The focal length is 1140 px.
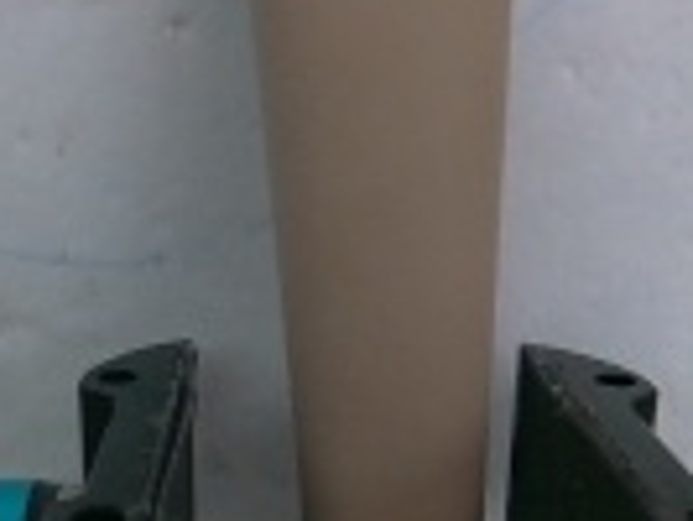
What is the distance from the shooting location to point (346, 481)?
7.6 cm

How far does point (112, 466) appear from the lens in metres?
0.071

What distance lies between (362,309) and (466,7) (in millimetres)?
19

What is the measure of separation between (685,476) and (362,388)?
0.85 inches

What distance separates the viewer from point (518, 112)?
106 millimetres

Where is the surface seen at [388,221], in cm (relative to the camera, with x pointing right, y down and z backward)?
(0.2, -0.2, -7.2)

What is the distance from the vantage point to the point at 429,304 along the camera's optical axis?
7.3 cm

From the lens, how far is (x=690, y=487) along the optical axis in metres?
0.072

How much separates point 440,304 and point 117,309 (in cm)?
4.2

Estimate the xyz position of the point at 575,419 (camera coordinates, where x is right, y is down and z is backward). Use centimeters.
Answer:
(1.6, 1.2, -8.3)

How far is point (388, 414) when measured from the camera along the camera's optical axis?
0.245 ft

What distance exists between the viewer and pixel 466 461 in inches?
3.07

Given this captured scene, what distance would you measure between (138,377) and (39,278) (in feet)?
0.077

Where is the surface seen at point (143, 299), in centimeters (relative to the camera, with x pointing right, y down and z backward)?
(-1.9, 0.4, -10.6)

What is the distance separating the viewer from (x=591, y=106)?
0.107 metres

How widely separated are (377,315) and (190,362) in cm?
3.2

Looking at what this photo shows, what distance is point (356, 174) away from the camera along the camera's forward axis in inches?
2.82

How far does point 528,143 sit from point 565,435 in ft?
0.107
